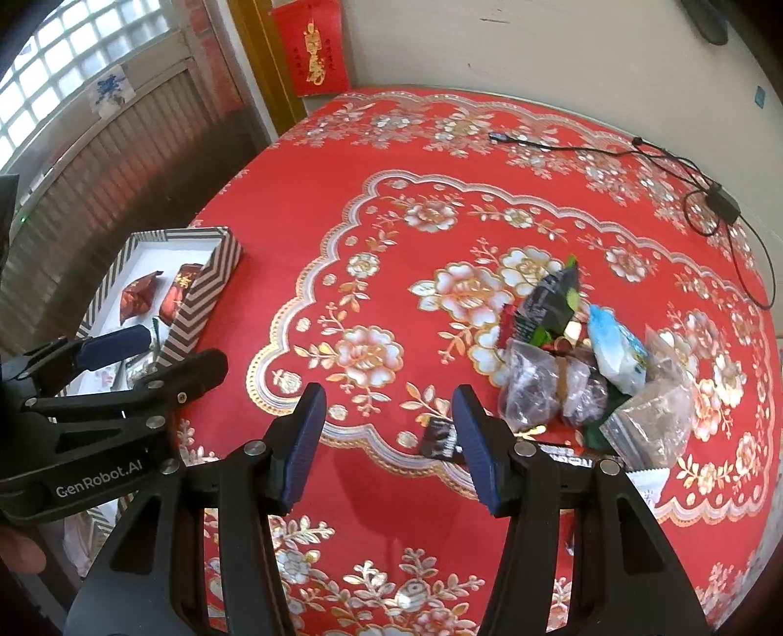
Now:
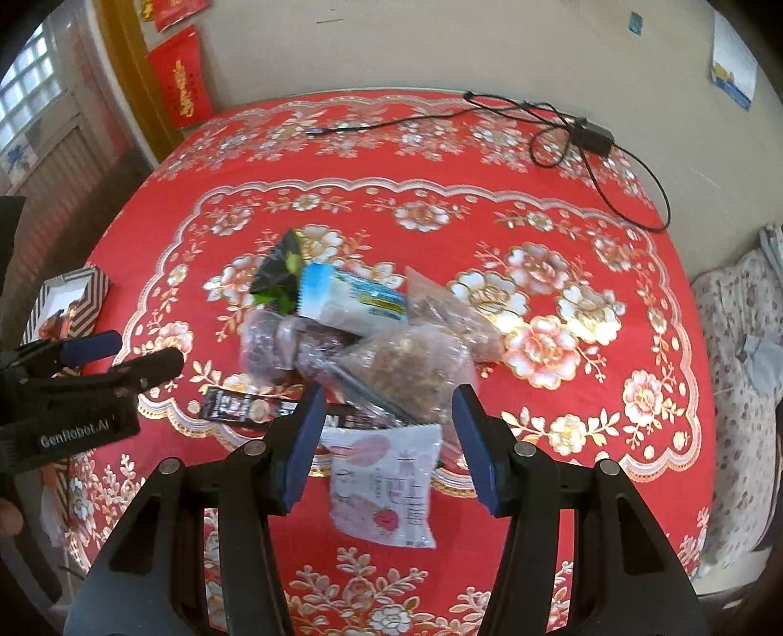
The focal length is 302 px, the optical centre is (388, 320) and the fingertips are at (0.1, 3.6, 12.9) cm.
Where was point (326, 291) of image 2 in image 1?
[618, 343]
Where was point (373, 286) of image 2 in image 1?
[634, 340]
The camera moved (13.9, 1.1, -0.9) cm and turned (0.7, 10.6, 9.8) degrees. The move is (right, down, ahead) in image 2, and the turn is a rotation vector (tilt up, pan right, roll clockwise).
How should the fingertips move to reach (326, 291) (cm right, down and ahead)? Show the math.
In image 1: (618, 343)
Lens distortion: too large to triangulate
Depth by eye ≈ 16.4 cm
Right of the camera = (x − centre x) × depth ÷ focal length = (326 − 388) × 16.4 ÷ 302 = -3.4 cm
Down from the camera = (y − centre y) × depth ÷ focal length = (291 − 320) × 16.4 ÷ 302 = -1.6 cm
From the fingertips = (right, down, depth) − fingertips = (-3.4, -1.6, 16.4) − (0.1, 3.6, 12.9) = (-3.5, -5.2, 3.5) cm
Between the fingers? no
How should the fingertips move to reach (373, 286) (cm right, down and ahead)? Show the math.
In image 1: (634, 340)
Lens distortion: too large to triangulate
Depth by eye ≈ 18.1 cm
Right of the camera = (x − centre x) × depth ÷ focal length = (373 − 388) × 18.1 ÷ 302 = -0.9 cm
Down from the camera = (y − centre y) × depth ÷ focal length = (286 − 320) × 18.1 ÷ 302 = -2.0 cm
From the fingertips = (right, down, depth) − fingertips = (-0.9, -2.0, 18.1) − (0.1, 3.6, 12.9) = (-1.0, -5.6, 5.2) cm
Between the fingers? no
